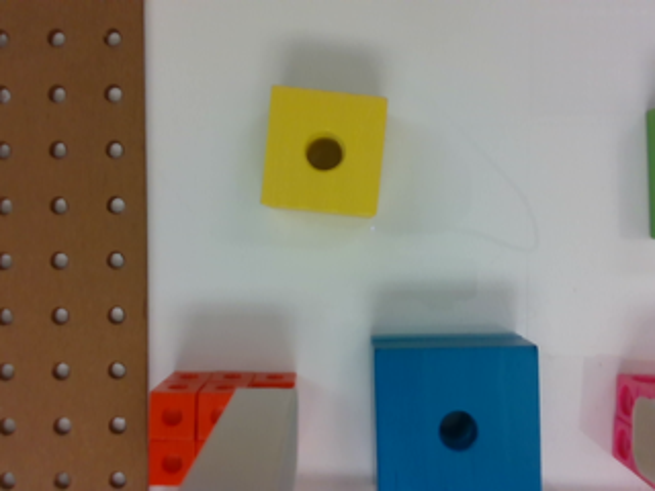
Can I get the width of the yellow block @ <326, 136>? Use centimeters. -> 4.6 cm
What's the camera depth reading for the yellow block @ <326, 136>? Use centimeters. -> 24.8 cm
